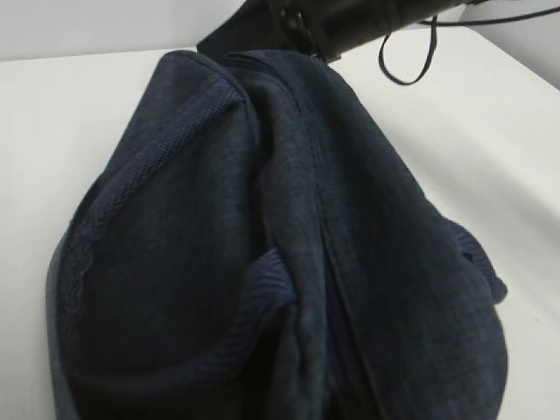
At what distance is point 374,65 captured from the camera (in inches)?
20.32

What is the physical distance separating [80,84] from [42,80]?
31mm

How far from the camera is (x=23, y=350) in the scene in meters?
0.251

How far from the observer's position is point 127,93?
400 mm

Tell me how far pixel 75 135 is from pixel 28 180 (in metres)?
0.056

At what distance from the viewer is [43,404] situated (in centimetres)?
23.5

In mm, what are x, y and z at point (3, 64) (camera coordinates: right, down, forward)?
(-249, -119, 390)

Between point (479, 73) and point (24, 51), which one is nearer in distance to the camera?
point (24, 51)

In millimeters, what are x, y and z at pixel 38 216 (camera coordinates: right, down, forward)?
(-170, 14, 306)

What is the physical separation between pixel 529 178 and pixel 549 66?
0.260 m

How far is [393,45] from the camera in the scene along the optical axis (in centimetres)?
55.6

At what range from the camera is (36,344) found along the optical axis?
0.253 m

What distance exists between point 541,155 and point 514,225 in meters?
0.124

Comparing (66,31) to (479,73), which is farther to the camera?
(479,73)

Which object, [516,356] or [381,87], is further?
[381,87]

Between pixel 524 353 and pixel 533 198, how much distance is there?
17.0cm

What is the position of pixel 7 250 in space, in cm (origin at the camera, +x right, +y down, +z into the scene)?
(-18.0, 3.6, 28.6)

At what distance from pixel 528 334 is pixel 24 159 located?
0.404m

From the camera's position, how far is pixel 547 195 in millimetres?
429

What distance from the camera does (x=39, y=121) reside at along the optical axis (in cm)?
36.0

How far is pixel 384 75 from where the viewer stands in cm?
50.5
